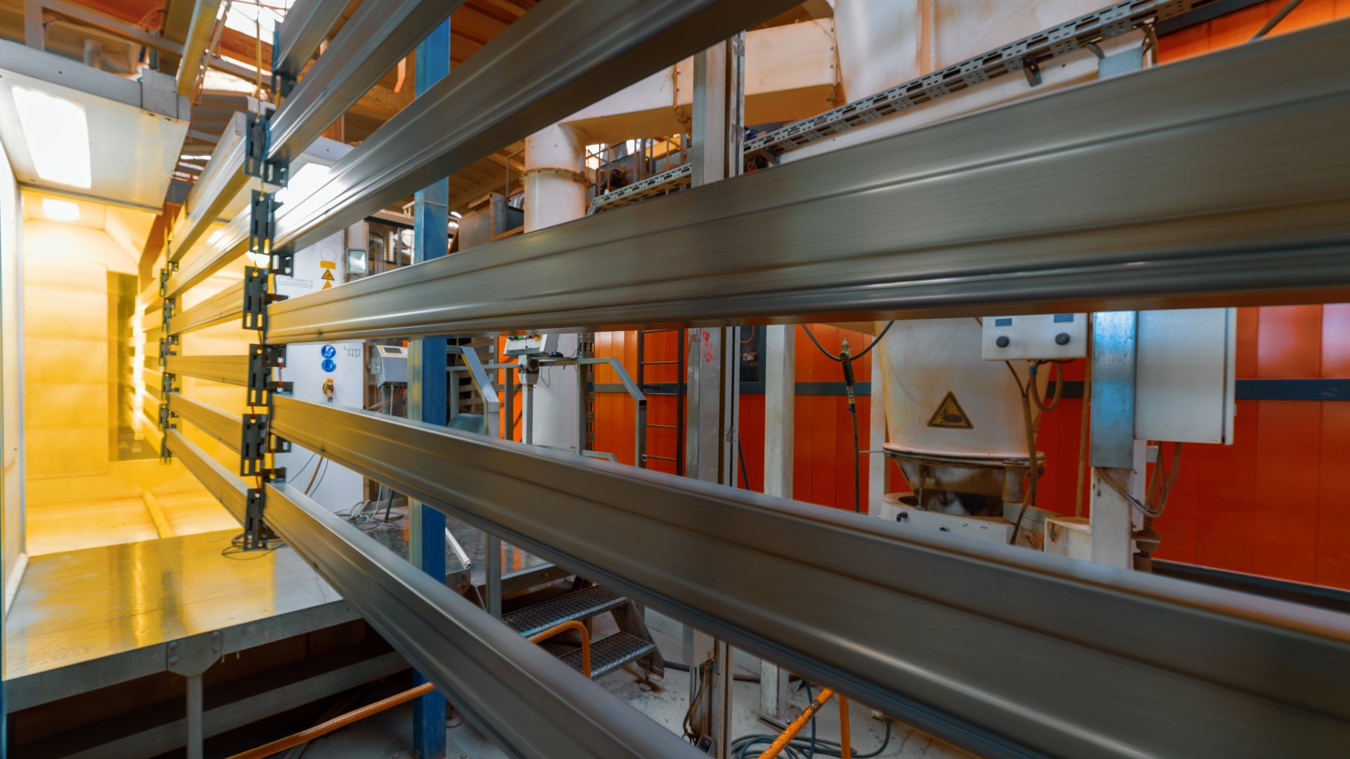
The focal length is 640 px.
Depth estimate for point 1210,247, please. Tell me briefly.
Answer: 0.80 m or so.
Give the depth of the steel support frame at 432,376 relative to the camera. Tell me briefly.
Answer: Maybe 3.21 m.
The aluminum extrusion profile at 470,649 is how far from the camera? Tell me briefly.
Answer: Estimated at 1.39 m.
How far away does the control panel box at 1034,336 sit from the point where this was shot? Answer in a sentence.
Answer: It's about 2.30 m away.
the depth at the gray electrical box at 1185,376? Answer in a sentence.
Answer: The depth is 2.17 m.
